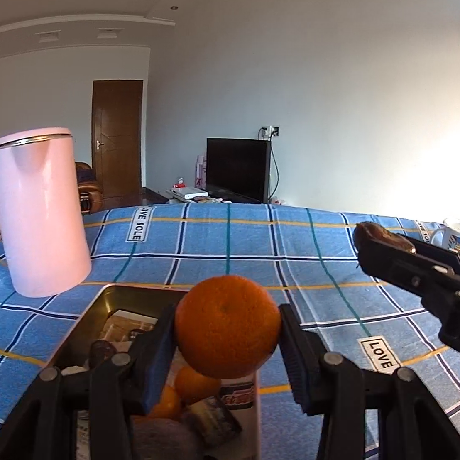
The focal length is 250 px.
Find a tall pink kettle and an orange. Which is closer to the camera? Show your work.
Tall pink kettle: at (43, 238), depth ≈ 25.7 cm
Orange: at (228, 320), depth ≈ 9.3 cm
Compare the depths: 9.3 < 25.7
Closer: orange
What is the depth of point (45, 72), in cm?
243.3
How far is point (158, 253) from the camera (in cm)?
39.0
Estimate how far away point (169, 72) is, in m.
2.842
